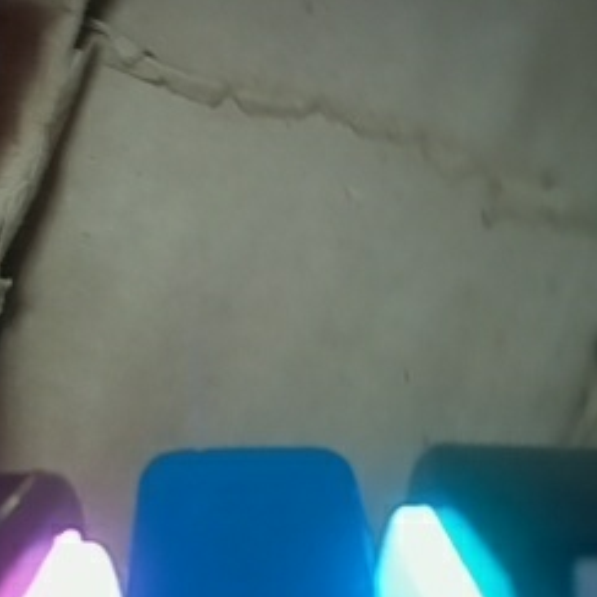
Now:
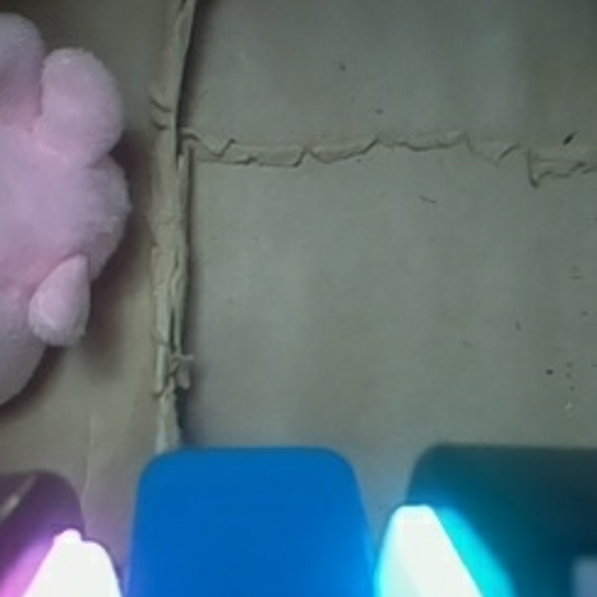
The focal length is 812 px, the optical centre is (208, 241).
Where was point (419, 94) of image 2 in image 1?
[387, 67]
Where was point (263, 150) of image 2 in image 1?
[181, 75]
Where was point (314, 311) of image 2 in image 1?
[176, 280]
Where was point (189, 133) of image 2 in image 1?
[100, 27]
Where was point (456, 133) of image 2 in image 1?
[414, 128]
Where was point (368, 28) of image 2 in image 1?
out of view
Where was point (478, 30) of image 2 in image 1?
[486, 13]
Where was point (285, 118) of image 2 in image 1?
[219, 46]
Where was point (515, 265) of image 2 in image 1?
[427, 308]
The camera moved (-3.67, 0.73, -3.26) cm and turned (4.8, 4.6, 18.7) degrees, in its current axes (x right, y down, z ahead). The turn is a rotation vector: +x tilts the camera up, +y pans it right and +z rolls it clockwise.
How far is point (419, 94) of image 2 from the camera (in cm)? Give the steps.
Same point in image 1: (387, 67)
Lens distortion: small
Corrected for the turn = (387, 67) rotated by (-4.8, -4.6, -18.7) degrees = (266, 101)
Parallax in x = 266 - 419 = -153 px
Pixels from centre = 266 - 208 = 58 px
Depth = (focal length * move right - pixels from centre * move ahead) / parallax = (812 * (-3.67) - 58 * (-3.26)) / (-153) = (-2980.04 - (-189.08)) / (-153) = -2790.96 / (-153) = 18.2 cm
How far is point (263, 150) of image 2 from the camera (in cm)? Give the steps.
Same point in image 1: (181, 75)
Lens distortion: small
Corrected for the turn = (181, 75) rotated by (-4.8, -4.6, -18.7) degrees = (77, 170)
Parallax in x = 77 - 263 = -186 px
Pixels from centre = 77 - 208 = -131 px
Depth = (focal length * move right - pixels from centre * move ahead) / parallax = (812 * (-3.67) - (-131) * (-3.26)) / (-186) = (-2980.04 - 427.06) / (-186) = -3407.1 / (-186) = 18.3 cm
